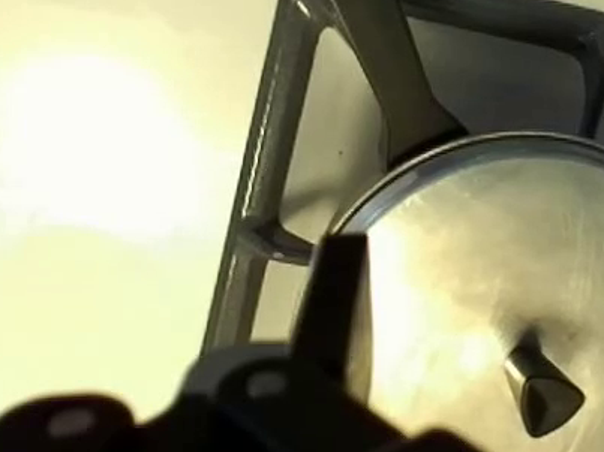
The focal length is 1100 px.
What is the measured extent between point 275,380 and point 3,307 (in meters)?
0.373

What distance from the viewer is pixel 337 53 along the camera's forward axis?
44.8cm

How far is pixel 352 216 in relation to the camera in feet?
1.244

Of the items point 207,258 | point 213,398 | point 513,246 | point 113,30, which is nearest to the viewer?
point 213,398

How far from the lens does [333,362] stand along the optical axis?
0.128m

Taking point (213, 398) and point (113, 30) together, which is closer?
point (213, 398)

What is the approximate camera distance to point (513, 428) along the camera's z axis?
394mm

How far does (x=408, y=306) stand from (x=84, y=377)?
0.168m

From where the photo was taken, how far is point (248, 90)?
1.478 feet

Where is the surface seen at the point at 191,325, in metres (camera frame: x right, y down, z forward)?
(-0.045, 0.041, 0.480)

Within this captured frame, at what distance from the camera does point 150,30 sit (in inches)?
17.31

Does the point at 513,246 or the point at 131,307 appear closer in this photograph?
the point at 513,246

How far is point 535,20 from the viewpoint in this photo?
1.489 feet

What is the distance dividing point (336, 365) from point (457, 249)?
0.826 feet

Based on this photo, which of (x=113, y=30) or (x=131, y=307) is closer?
(x=113, y=30)

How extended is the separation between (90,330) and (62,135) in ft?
0.274

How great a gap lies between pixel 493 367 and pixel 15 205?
0.202m

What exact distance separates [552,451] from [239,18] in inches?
8.11

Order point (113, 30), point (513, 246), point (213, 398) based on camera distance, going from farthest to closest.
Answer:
point (113, 30)
point (513, 246)
point (213, 398)

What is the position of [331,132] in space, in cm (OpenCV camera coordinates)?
(1.3, -3.9, 45.9)

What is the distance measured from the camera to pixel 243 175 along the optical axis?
18.05 inches

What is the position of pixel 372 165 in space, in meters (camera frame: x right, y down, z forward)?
(0.030, -0.026, 0.464)

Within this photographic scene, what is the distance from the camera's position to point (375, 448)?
3.95 inches
